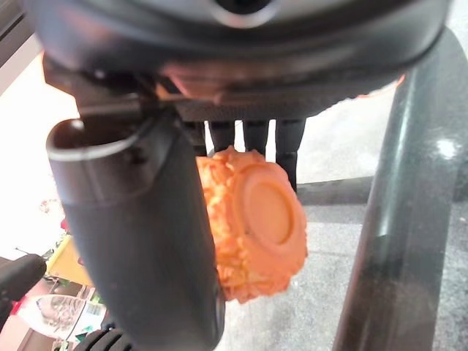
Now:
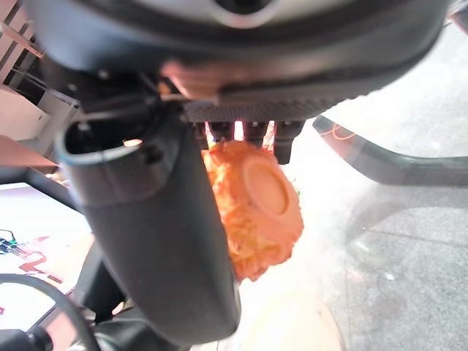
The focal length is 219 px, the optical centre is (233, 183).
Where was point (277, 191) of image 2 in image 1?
moved
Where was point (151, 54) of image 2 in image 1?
on the gripper
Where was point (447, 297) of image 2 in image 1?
[321, 300]
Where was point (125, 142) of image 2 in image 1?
moved
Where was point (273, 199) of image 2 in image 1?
moved
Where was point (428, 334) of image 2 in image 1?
[312, 337]
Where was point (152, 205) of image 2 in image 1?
on the gripper
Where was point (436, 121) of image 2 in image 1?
[304, 153]
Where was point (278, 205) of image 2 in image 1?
moved
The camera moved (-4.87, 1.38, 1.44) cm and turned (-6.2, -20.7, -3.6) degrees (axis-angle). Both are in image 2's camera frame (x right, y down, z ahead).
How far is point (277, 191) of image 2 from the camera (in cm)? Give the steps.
Same point in image 1: it moved, so can't triangulate
Depth: about 11.5 cm
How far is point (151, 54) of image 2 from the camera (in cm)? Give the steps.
Same point in image 1: it moves with the camera, so can't triangulate
Depth: about 4.4 cm
